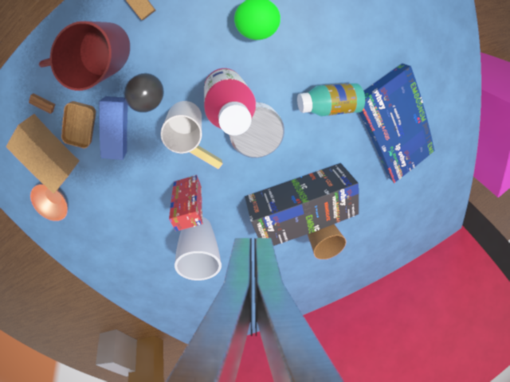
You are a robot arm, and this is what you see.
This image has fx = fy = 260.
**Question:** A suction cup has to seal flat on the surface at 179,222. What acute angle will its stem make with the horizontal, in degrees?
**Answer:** 90°

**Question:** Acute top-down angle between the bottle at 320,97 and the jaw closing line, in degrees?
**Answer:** 6°

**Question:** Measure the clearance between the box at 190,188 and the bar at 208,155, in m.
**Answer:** 0.036 m

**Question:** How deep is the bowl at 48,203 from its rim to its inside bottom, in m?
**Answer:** 0.025 m

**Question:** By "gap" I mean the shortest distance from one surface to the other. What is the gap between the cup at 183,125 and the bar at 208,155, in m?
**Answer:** 0.014 m

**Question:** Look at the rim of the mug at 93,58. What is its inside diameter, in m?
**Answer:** 0.080 m

